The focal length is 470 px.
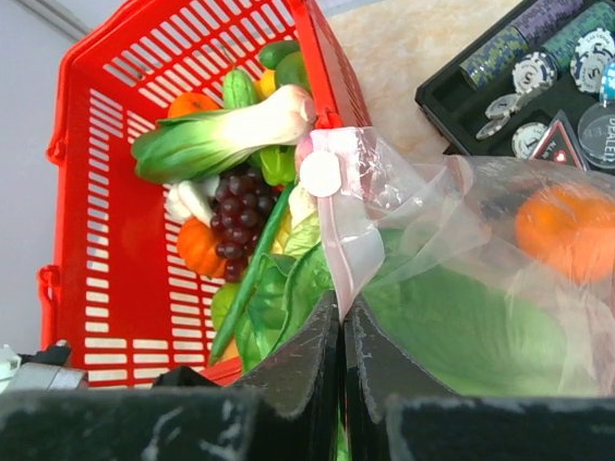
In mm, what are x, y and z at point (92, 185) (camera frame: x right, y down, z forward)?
(-233, -49, 539)

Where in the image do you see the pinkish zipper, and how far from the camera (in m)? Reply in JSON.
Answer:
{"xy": [351, 232], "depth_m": 0.150}

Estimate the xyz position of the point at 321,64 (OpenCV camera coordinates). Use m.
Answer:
(0.011, -0.129, 0.370)

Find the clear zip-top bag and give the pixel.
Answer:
(547,298)

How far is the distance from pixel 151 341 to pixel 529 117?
1.492 ft

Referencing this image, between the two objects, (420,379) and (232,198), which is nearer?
(420,379)

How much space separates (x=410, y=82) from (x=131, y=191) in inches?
14.76

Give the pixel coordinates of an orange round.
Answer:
(571,232)

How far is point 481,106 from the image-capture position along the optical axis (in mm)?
496

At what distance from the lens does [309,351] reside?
95 mm

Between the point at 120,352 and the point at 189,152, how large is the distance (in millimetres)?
217

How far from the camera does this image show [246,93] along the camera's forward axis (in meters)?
0.57

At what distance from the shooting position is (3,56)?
0.80 metres

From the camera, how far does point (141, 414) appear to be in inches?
1.31

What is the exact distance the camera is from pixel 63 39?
0.89 m

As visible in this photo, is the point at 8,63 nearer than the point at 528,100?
No

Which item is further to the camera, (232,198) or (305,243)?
(232,198)

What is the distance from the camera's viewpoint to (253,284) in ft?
1.73

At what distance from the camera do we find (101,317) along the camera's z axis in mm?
479

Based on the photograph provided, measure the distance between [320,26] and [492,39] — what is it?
0.19 meters
